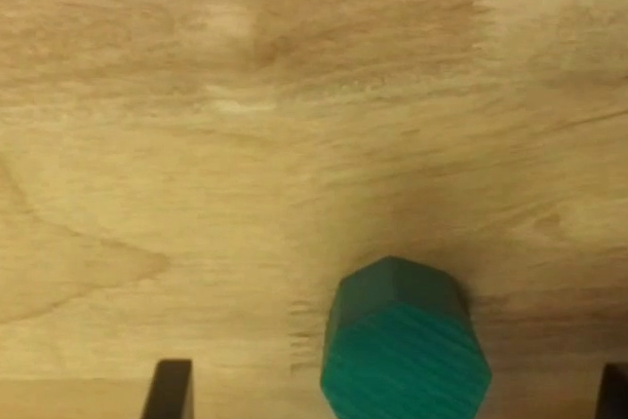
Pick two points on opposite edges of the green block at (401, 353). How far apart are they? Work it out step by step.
Actual span: about 3.7 cm
Edges: (320, 380), (474, 329)
Span in pixels = sqrt((474 - 320)^2 + (380 - 329)^2) = 162 px
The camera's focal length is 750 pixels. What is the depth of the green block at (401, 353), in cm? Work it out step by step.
Distance from the camera = focal length * actual span / span in pixels = 750 * 3.7 / 162 = 17.1 cm
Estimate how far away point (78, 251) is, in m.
0.22
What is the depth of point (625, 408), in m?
0.15
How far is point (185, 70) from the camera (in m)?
0.20
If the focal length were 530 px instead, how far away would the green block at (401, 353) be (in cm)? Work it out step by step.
Distance from the camera = focal length * actual span / span in pixels = 530 * 3.7 / 162 = 12.1 cm
